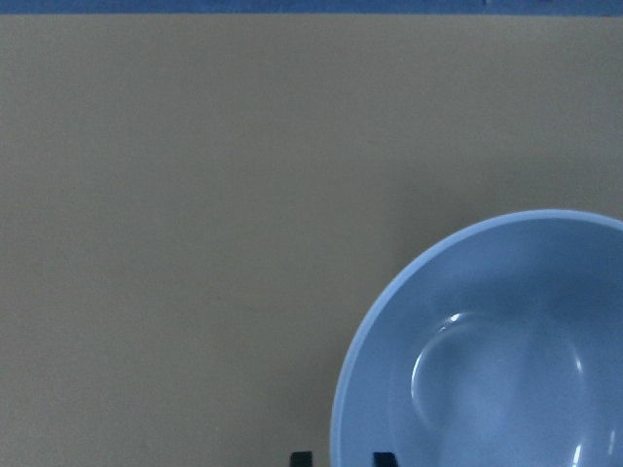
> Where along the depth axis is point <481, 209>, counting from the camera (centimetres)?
It's 22.6 cm away.
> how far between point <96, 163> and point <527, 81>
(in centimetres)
Roughly 22.1 cm.
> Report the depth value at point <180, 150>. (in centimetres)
22.2 cm.
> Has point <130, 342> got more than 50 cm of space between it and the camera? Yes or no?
No
